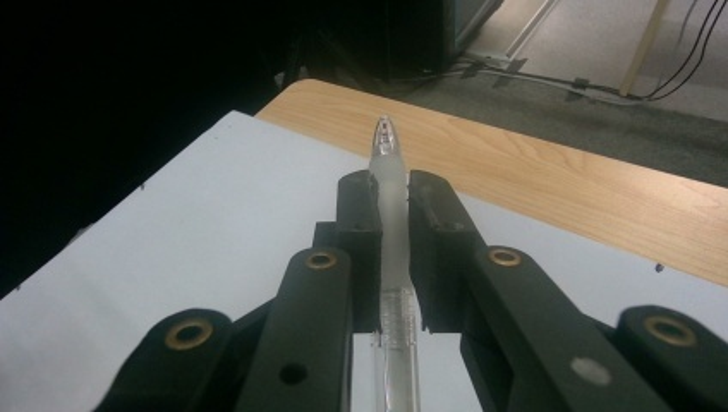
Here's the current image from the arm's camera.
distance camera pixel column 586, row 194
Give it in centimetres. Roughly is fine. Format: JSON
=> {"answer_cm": 29}
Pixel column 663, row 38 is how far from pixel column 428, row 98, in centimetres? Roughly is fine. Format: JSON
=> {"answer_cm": 92}
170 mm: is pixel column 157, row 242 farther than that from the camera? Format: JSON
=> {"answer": true}
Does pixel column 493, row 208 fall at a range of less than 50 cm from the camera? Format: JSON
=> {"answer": true}
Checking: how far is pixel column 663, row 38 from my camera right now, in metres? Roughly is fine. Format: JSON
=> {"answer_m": 1.41}
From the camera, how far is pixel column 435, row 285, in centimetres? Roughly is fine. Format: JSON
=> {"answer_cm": 8}
